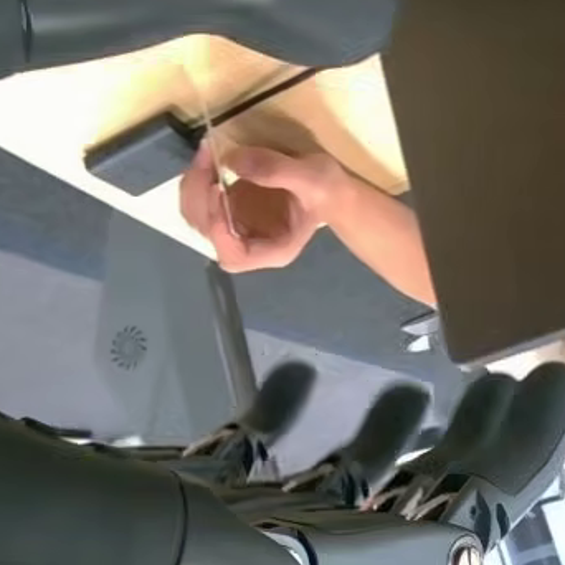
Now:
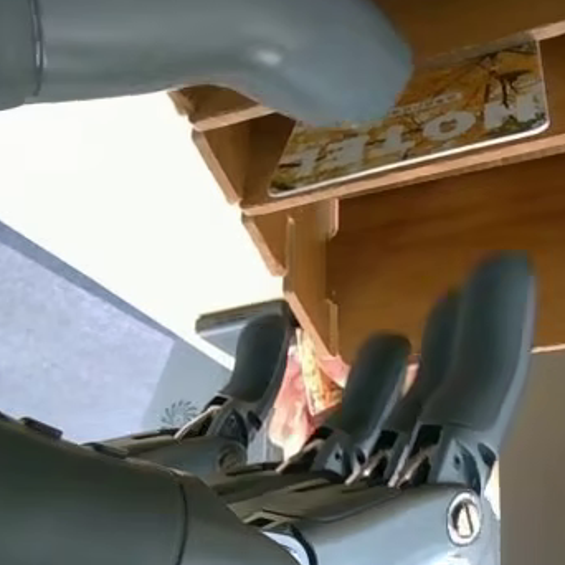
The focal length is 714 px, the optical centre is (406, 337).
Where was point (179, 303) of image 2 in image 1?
[55, 136]
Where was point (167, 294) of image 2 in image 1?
[39, 125]
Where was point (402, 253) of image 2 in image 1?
out of view
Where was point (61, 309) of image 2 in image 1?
out of view
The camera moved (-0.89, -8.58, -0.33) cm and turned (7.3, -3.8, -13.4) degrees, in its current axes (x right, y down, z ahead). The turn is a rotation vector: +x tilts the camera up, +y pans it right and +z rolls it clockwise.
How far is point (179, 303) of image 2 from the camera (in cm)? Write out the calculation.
In image 1: (55, 136)
Lens distortion: small
With the camera's turn undone = (55, 136) rotated by (-7.3, 3.8, 13.4) degrees = (164, 169)
Disparity in y = 169 - 303 = -134 px
Pixels from centre = 169 - 337 = -168 px
Depth = (focal length · move down - pixels from centre · move ahead) / disparity = (714 · (-8.58) - (-168) · (-0.33)) / (-134) = (-6126.12 - 55.44) / (-134) = -6181.56 / (-134) = 46.1 cm
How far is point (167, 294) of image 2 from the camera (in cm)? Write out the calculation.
In image 1: (39, 125)
Lens distortion: small
With the camera's turn undone = (39, 125) rotated by (-7.3, 3.8, 13.4) degrees = (153, 157)
Disparity in y = 157 - 294 = -137 px
Pixels from centre = 157 - 337 = -180 px
Depth = (focal length · move down - pixels from centre · move ahead) / disparity = (714 · (-8.58) - (-180) · (-0.33)) / (-137) = (-6126.12 - 59.4) / (-137) = -6185.52 / (-137) = 45.1 cm
